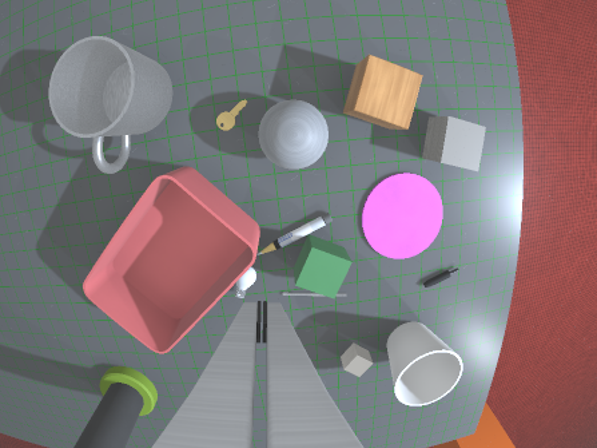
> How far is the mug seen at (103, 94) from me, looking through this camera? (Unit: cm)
31.8 cm.
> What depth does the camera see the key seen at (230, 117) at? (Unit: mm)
337 mm.
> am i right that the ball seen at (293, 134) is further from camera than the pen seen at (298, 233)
No.
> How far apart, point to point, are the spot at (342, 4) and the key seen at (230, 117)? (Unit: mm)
175 mm.
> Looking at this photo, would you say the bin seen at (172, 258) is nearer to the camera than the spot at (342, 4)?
No.
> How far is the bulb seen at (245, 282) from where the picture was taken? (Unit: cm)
36.5 cm.
